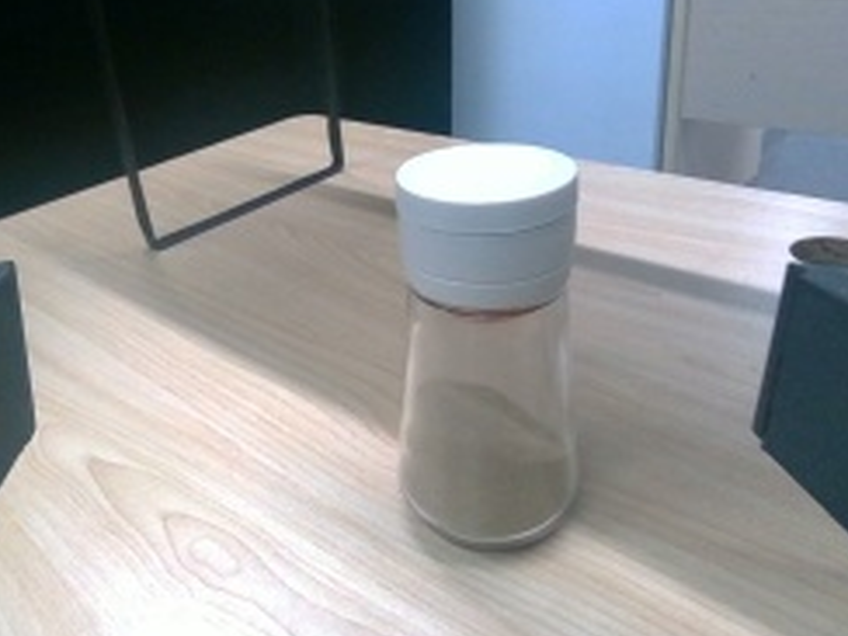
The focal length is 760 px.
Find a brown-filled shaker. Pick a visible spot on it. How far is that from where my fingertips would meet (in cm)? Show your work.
Where the fingertips would meet: at (386, 280), depth ≈ 11.2 cm
Brown-filled shaker: at (488, 342), depth ≈ 28.6 cm
Ahead = object depth - fingertip depth = 28.6 - 11.2 = 17.4 cm
Right of the fingertips ≈ 5.2 cm
Down from the fingertips ≈ 3.4 cm
Straight-line distance = √(ahead² + right² + down²) = √(17.4² + 5.2² + 3.4²) = 18.5 cm
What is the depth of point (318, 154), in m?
0.861
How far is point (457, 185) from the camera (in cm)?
27.7
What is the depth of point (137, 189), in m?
0.650
